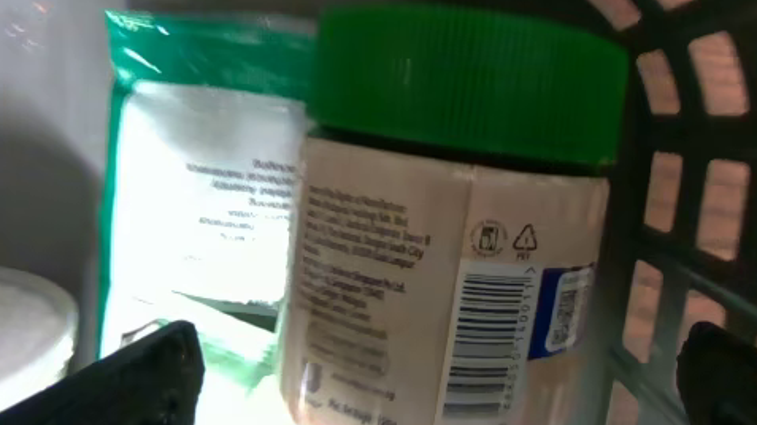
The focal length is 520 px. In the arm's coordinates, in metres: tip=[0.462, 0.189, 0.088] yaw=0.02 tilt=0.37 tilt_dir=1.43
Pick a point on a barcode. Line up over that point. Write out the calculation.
Barcode: at (473, 341)
Spot straight below the gripper: (433, 349)
Error right in the image ~ 0.006 m
Error up in the image ~ 0.006 m
Image right, in the arm's axes = (cos(yaw), sin(yaw)) = (cos(0.02), sin(0.02)) = (1.000, 0.020)
Image up, in the arm's axes = (-sin(yaw), cos(yaw)) = (-0.020, 1.000)
Move = error right * image right + error up * image up = 0.006 * (1.000, 0.020) + 0.006 * (-0.020, 1.000) = (0.006, 0.006) m
New position = tip + move = (0.462, 0.189) + (0.006, 0.006) = (0.468, 0.195) m
Length of the move = sqrt(0.006**2 + 0.006**2) = 0.008 m
Lined up before moving (within 0.02 m)? 0.008 < 0.02, so yes
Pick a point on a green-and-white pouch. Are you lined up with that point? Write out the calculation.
Green-and-white pouch: at (207, 183)
Spot straight below the gripper: (433, 349)
Error right in the image ~ -0.060 m
Error up in the image ~ 0.025 m
Image right, in the arm's axes = (cos(yaw), sin(yaw)) = (cos(0.02), sin(0.02)) = (1.000, 0.020)
Image up, in the arm's axes = (-sin(yaw), cos(yaw)) = (-0.020, 1.000)
Move = error right * image right + error up * image up = -0.060 * (1.000, 0.020) + 0.025 * (-0.020, 1.000) = (-0.060, 0.024) m
New position = tip + move = (0.462, 0.189) + (-0.060, 0.024) = (0.402, 0.213) m
Length of the move = sqrt((-0.060)**2 + 0.024**2) = 0.065 m
Lined up (within 0.02 m)? 0.065 >= 0.02, so no
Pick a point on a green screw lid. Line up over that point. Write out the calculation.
Green screw lid: at (467, 81)
Spot straight below the gripper: (433, 349)
Error right in the image ~ 0.004 m
Error up in the image ~ 0.048 m
Image right, in the arm's axes = (cos(yaw), sin(yaw)) = (cos(0.02), sin(0.02)) = (1.000, 0.020)
Image up, in the arm's axes = (-sin(yaw), cos(yaw)) = (-0.020, 1.000)
Move = error right * image right + error up * image up = 0.004 * (1.000, 0.020) + 0.048 * (-0.020, 1.000) = (0.003, 0.048) m
New position = tip + move = (0.462, 0.189) + (0.003, 0.048) = (0.465, 0.237) m
Length of the move = sqrt(0.003**2 + 0.048**2) = 0.048 m
Lined up before moving (within 0.02 m)? 0.048 >= 0.02, so no
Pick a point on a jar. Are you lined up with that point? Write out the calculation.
Jar: at (459, 246)
Spot straight below the gripper: (433, 349)
Error right in the image ~ 0.003 m
Error up in the image ~ 0.022 m
Image right, in the arm's axes = (cos(yaw), sin(yaw)) = (cos(0.02), sin(0.02)) = (1.000, 0.020)
Image up, in the arm's axes = (-sin(yaw), cos(yaw)) = (-0.020, 1.000)
Move = error right * image right + error up * image up = 0.003 * (1.000, 0.020) + 0.022 * (-0.020, 1.000) = (0.003, 0.022) m
New position = tip + move = (0.462, 0.189) + (0.003, 0.022) = (0.465, 0.211) m
Length of the move = sqrt(0.003**2 + 0.022**2) = 0.022 m
Lined up (within 0.02 m)? 0.022 >= 0.02, so no
